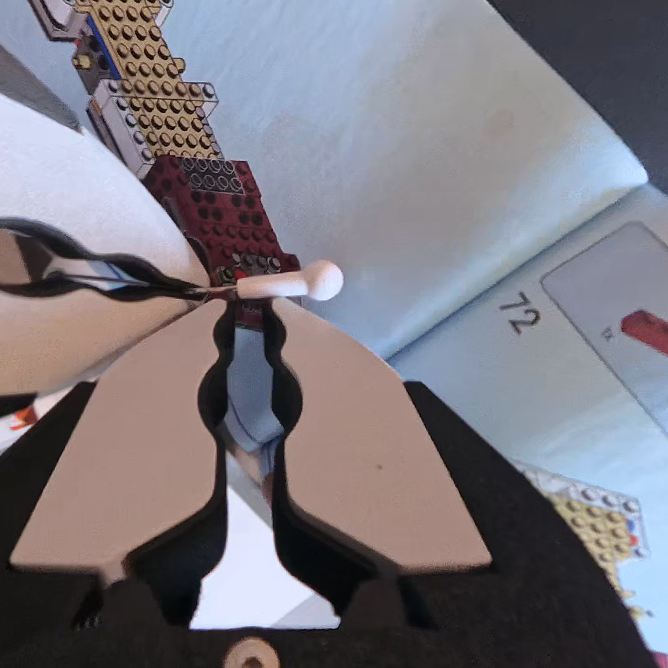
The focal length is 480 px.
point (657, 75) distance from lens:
11.2 cm.
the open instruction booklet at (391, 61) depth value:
11.8 cm.
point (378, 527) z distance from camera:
7.0 cm.
